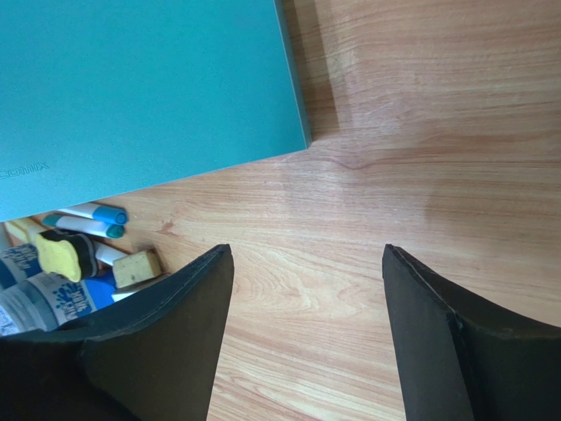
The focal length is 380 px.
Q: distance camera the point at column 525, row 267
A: 14.4 cm.
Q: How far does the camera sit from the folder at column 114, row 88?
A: 15.8 cm.
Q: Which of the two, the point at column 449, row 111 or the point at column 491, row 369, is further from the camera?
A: The point at column 449, row 111.
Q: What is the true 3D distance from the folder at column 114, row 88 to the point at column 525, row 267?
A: 18.2 cm.
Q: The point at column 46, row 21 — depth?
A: 14.8 cm.
